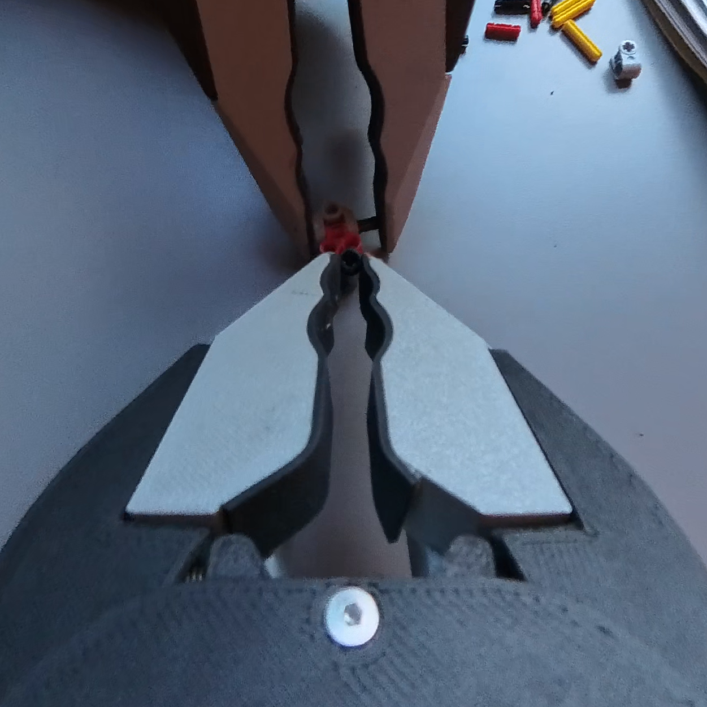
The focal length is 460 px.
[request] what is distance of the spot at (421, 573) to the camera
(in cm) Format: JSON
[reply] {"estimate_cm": 15.0}
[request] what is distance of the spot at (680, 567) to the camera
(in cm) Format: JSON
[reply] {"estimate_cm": 6.2}
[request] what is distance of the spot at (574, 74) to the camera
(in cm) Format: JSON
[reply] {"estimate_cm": 18.9}
